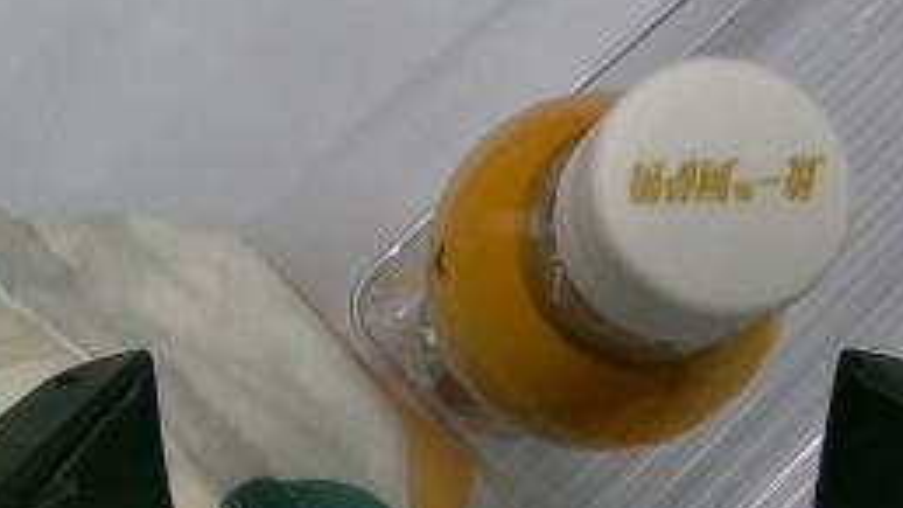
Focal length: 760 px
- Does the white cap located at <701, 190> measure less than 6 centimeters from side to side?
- Yes.
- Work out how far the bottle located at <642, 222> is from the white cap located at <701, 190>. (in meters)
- Approximately 0.007 meters.
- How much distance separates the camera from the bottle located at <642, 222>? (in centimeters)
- Approximately 7.9 centimeters.
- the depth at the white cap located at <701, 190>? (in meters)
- Approximately 0.079 meters.
